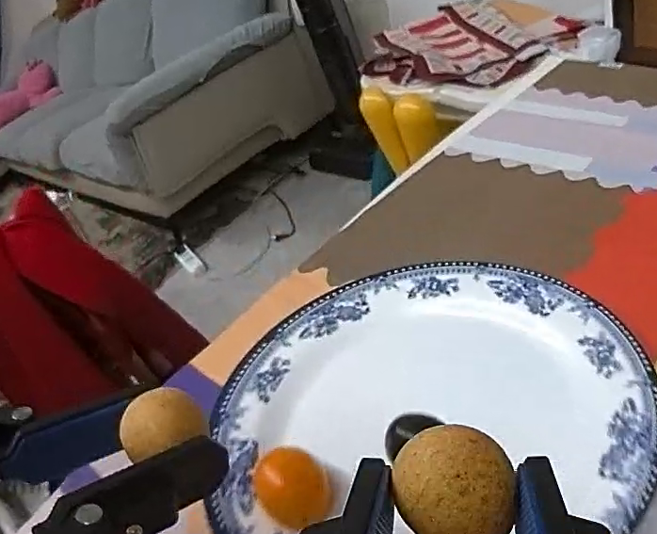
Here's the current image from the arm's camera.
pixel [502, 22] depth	1395 millimetres
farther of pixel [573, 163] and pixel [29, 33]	pixel [29, 33]
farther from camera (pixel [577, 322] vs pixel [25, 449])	pixel [577, 322]
